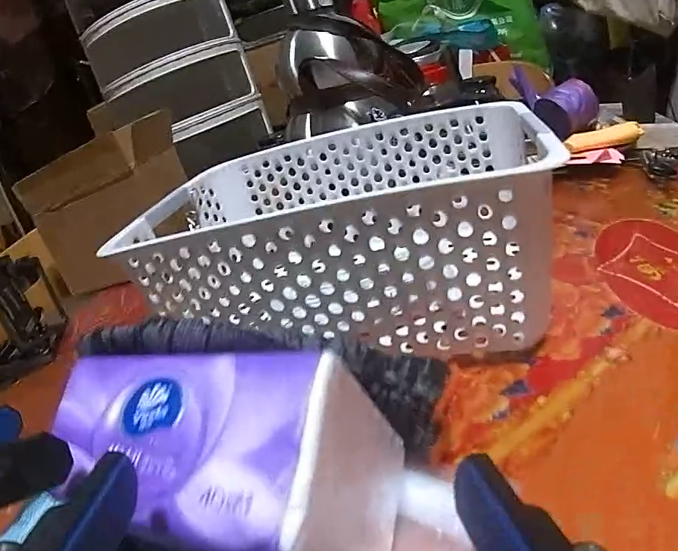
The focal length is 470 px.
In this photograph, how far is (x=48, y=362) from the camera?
44.7 cm

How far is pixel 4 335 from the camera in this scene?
0.560 meters

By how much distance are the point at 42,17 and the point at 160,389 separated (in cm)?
133.0

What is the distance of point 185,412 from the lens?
0.137 meters

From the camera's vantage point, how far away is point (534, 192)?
0.206 m

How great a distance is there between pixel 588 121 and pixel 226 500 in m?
0.617

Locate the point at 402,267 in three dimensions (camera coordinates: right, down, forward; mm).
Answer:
(33, -4, 242)

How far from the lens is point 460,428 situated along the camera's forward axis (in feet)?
0.772

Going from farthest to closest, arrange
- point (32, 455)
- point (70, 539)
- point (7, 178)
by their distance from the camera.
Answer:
point (7, 178) > point (32, 455) > point (70, 539)

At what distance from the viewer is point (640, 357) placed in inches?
9.31

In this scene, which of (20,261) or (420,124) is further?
(20,261)

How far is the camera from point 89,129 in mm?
1099

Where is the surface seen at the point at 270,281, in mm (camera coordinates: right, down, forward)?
(-39, 3, 264)

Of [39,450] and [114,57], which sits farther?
[114,57]

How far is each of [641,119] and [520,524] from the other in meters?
0.661

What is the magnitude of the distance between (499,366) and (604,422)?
0.253ft

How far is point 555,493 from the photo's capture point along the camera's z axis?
7.16 inches

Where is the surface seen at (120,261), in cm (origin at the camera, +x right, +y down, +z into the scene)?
(-14.4, -1.2, 28.4)

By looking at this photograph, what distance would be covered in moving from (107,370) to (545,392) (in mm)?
223

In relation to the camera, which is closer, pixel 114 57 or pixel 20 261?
pixel 20 261

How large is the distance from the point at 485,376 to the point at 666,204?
0.309 m

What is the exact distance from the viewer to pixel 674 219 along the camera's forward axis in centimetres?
35.8

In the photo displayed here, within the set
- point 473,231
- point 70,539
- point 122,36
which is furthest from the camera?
point 122,36
